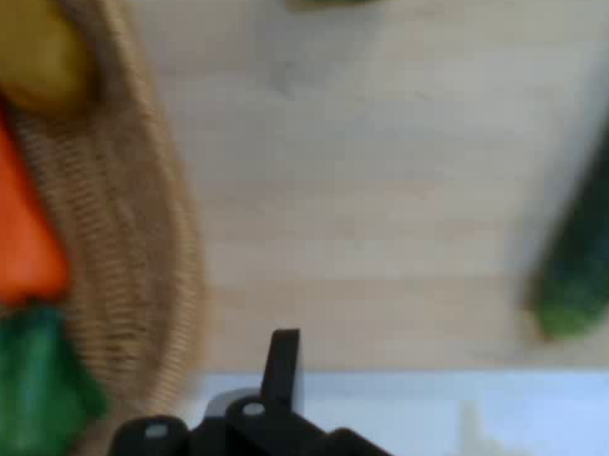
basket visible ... yes
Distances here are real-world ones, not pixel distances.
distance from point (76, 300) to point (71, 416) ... 2.3 in
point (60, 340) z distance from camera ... 15.3 in
